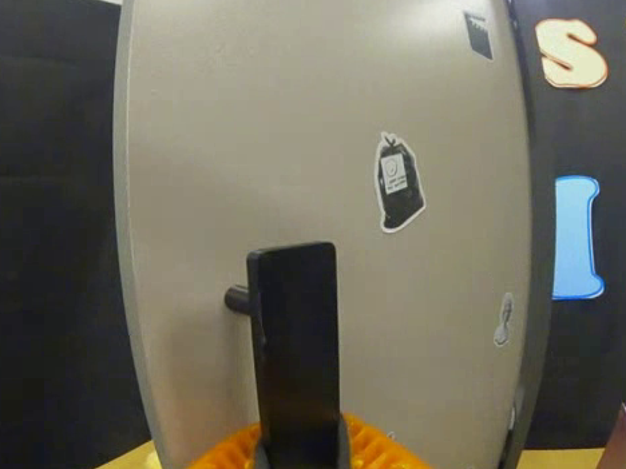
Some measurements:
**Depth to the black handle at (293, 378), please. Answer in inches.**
4 in from the camera.

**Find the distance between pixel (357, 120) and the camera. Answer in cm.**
About 15 cm.

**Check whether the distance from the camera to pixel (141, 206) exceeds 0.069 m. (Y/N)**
Y.

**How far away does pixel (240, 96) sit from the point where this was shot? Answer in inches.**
Pixel (240, 96) sits about 5 in away.

